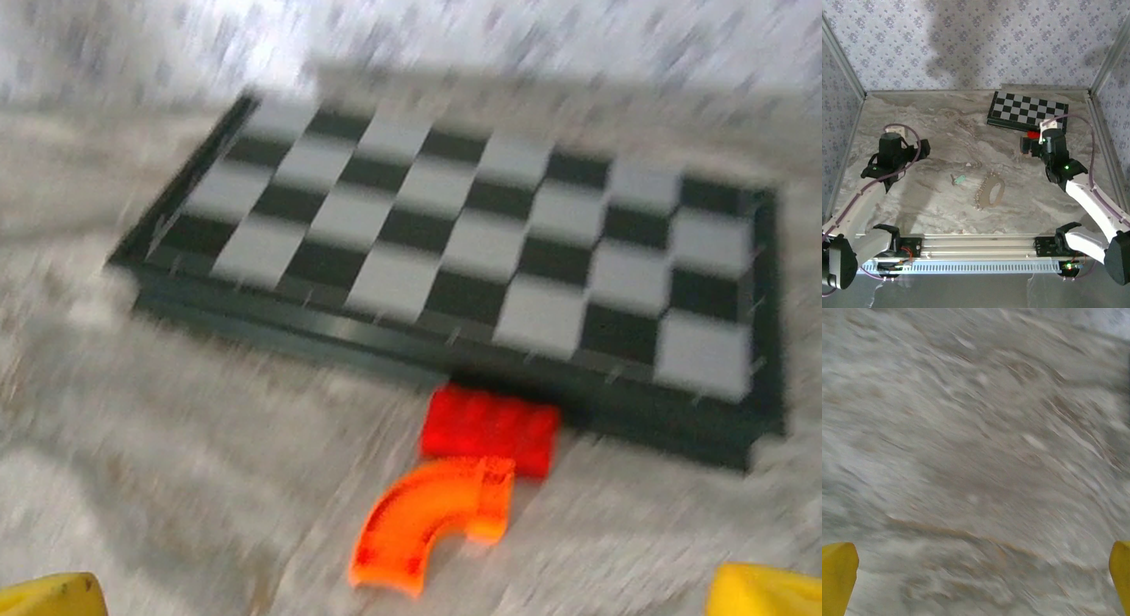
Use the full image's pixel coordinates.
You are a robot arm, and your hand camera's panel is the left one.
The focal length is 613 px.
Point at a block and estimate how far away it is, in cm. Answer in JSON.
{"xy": [489, 429], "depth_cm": 29.9}
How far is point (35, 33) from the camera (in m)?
0.47
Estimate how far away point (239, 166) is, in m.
0.38
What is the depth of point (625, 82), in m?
0.48
